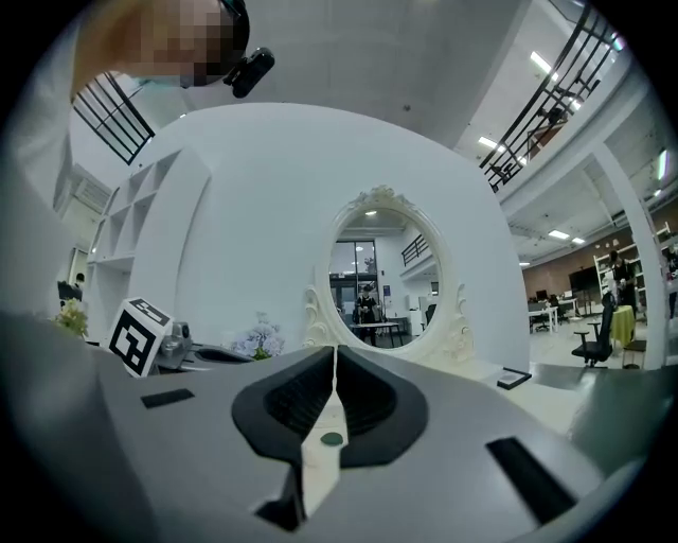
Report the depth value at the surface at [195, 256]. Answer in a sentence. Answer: The camera is 23.8 inches from the surface at [195, 256].
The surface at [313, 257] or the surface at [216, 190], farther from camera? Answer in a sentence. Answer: That's the surface at [216, 190].
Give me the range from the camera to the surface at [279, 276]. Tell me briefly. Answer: Looks like 23.0 inches.
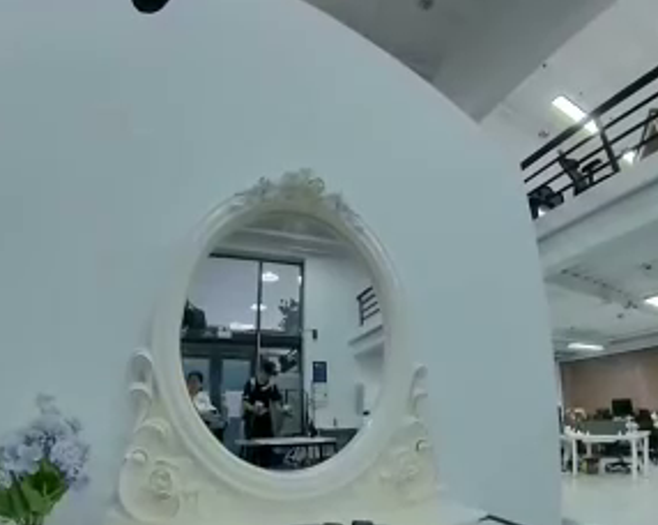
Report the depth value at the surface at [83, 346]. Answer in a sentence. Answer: The camera is 22.8 inches from the surface at [83, 346].
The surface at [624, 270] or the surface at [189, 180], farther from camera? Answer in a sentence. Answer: That's the surface at [624, 270].
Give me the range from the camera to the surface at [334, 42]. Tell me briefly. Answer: Looks like 48.1 inches.
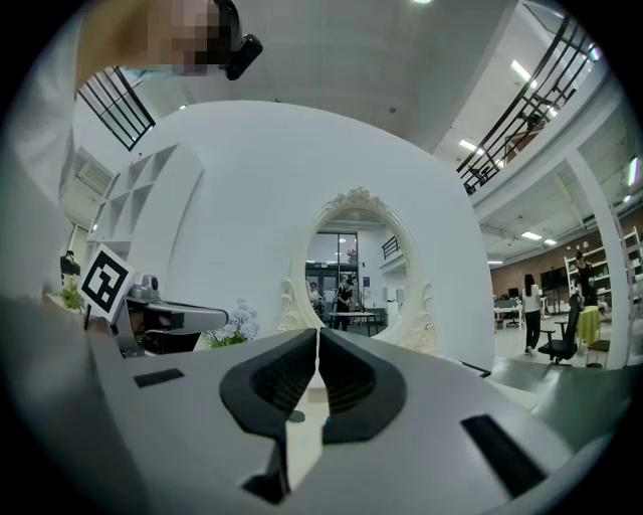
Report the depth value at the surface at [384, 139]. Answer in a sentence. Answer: The camera is 36.8 inches from the surface at [384, 139].
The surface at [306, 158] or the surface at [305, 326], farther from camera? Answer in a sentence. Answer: That's the surface at [306, 158].
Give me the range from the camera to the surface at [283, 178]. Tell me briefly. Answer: Looks like 29.7 inches.
